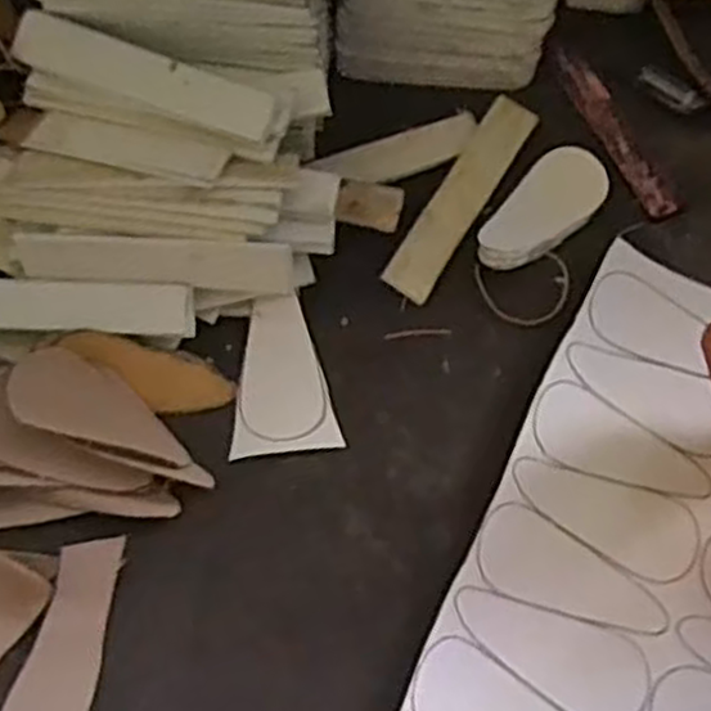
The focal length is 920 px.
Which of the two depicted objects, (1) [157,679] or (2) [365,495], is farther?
(2) [365,495]

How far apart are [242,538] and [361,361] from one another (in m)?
0.085

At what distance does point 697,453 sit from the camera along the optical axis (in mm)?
361

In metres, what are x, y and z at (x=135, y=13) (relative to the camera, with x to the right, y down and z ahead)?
(-0.086, -0.134, 0.356)

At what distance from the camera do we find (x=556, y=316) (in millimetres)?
376

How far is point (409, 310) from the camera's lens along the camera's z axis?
380mm

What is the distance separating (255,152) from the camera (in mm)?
353

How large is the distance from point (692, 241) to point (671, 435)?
0.091m

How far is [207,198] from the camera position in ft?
1.137

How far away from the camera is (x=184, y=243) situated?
0.350 m

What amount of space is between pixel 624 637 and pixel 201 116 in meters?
0.247

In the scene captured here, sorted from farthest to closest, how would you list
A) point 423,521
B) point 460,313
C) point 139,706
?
point 460,313, point 423,521, point 139,706

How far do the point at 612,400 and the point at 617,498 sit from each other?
0.039 meters

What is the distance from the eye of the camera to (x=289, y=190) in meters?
0.358

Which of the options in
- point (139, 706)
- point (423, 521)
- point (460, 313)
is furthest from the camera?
point (460, 313)

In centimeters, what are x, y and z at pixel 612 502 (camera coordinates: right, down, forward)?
(9.6, 5.5, 34.9)

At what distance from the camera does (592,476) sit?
352 millimetres

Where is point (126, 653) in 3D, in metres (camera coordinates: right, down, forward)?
(-0.079, 0.102, 0.317)

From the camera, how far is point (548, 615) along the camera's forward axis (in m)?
0.328

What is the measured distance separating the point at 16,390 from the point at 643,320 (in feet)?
0.808

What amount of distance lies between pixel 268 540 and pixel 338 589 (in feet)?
0.102

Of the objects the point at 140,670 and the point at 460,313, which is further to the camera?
the point at 460,313

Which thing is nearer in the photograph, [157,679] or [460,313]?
[157,679]
